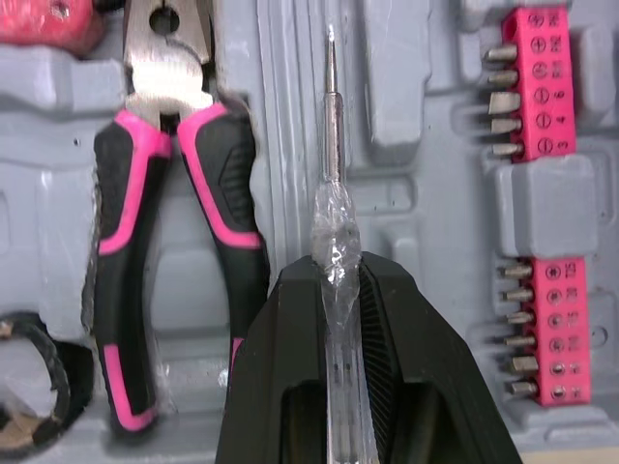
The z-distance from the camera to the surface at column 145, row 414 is 5 in.
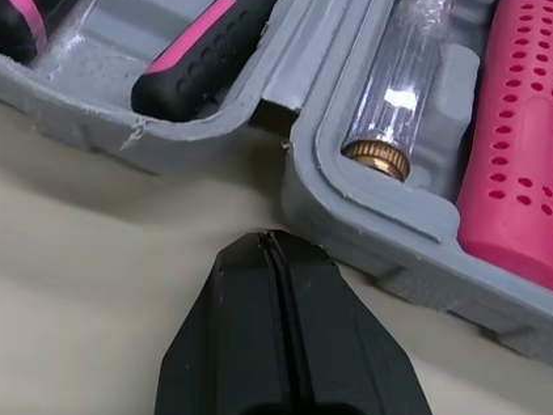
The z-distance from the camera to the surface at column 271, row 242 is 3 in.
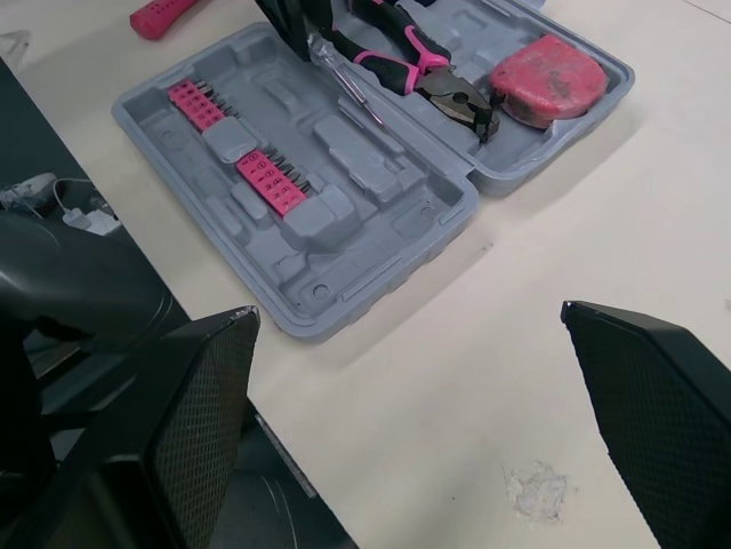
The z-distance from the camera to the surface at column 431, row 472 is 8 in.
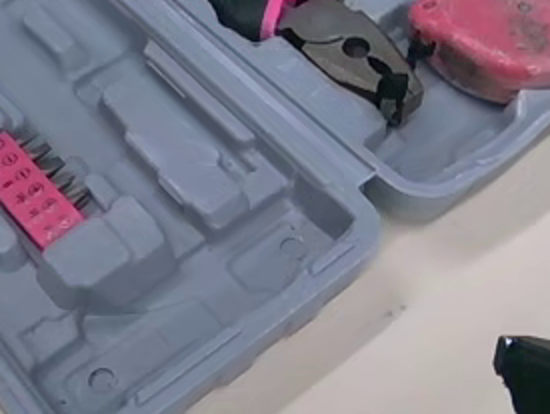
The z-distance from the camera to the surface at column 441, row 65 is 11 in.
